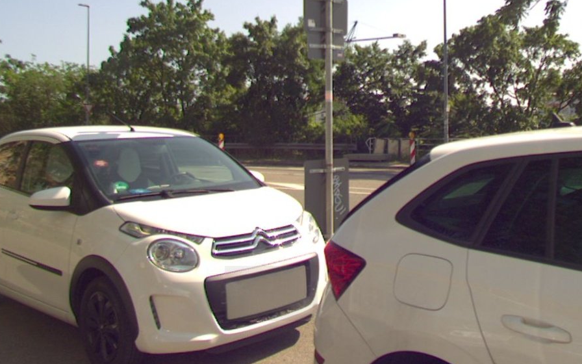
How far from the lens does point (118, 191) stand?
650cm

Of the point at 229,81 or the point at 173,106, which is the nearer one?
the point at 229,81

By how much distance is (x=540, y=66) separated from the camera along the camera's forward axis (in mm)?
33200

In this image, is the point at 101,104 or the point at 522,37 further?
the point at 101,104

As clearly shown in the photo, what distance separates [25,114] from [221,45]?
21.5m

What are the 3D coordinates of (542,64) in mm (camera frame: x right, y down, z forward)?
(14183, -6418, 35152)

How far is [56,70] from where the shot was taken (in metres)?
53.1

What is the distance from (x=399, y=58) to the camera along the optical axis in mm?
32217

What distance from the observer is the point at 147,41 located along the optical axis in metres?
44.0

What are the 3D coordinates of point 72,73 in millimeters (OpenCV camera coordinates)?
(-18604, -9065, 56690)

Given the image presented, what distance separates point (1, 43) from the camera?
59.8 metres

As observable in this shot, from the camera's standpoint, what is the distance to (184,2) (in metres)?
42.2

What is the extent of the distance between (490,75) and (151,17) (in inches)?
929

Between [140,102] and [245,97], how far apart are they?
41.4 ft

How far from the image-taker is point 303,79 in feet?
119

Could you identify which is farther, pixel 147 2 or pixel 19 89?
pixel 19 89

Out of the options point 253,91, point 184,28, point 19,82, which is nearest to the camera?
point 253,91

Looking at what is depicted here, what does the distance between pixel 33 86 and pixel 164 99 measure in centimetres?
1224

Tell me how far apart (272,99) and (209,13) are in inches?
446

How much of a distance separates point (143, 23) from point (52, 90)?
11.3 metres

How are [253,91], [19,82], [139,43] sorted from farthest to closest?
[19,82] > [139,43] > [253,91]

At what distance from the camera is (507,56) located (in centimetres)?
3050

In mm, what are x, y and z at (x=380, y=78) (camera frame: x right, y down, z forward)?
(4847, -5389, 34415)
